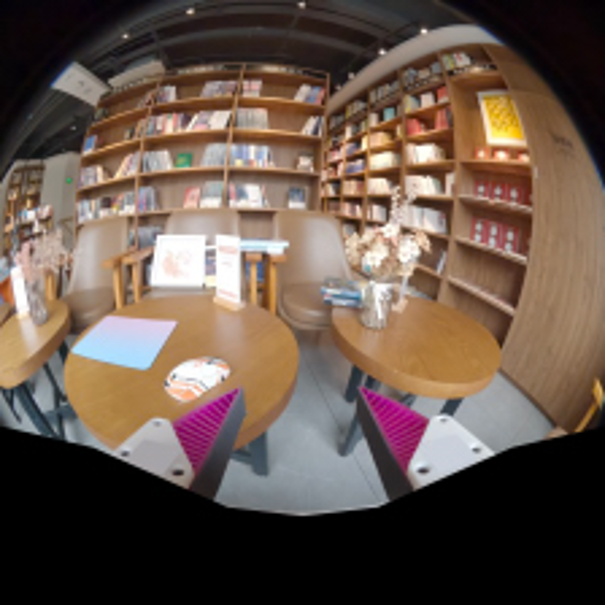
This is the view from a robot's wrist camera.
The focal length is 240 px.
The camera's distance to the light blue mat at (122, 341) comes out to 0.42 meters.
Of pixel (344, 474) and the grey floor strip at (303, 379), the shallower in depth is pixel (344, 474).
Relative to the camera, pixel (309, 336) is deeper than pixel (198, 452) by 1.50 meters.
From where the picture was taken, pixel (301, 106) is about 1.67 meters away.
